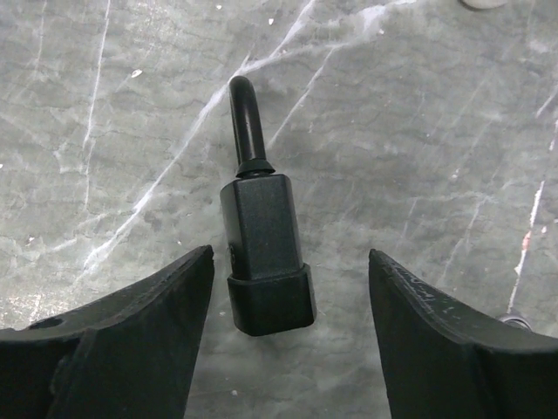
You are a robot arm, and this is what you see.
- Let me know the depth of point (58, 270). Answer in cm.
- 15.8 cm
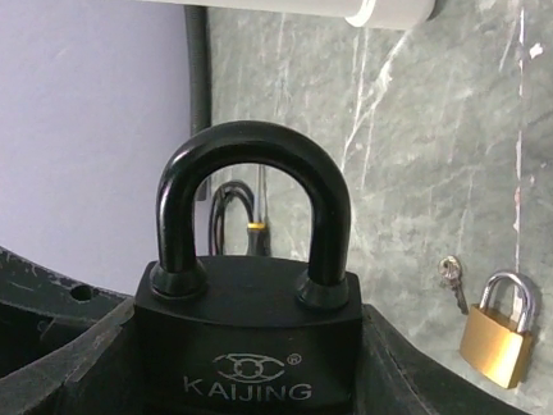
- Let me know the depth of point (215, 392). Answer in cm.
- 12.5 cm
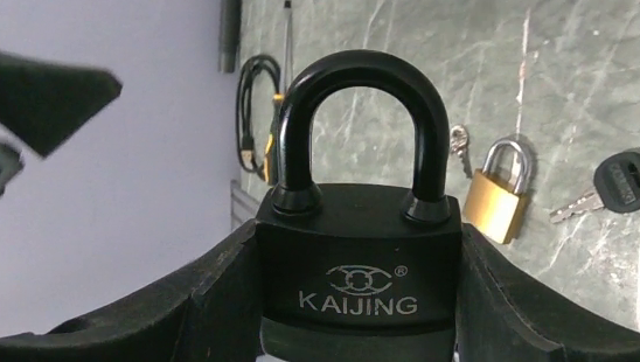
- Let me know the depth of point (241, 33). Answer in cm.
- 68.2 cm
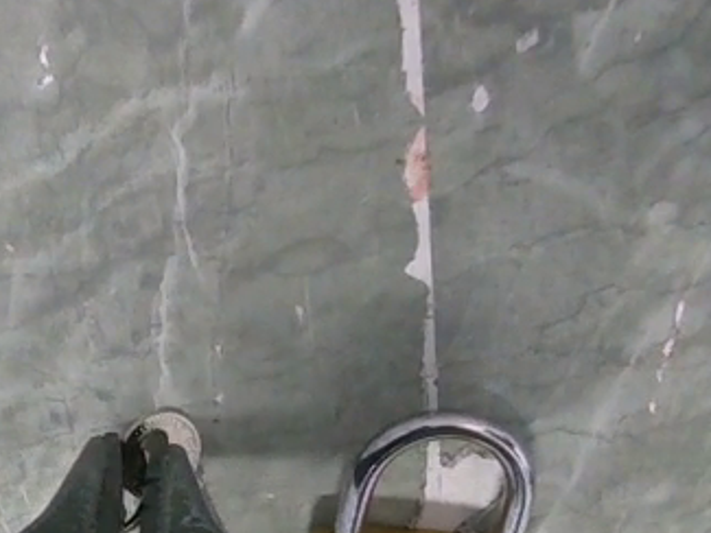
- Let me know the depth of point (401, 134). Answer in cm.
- 13.4 cm
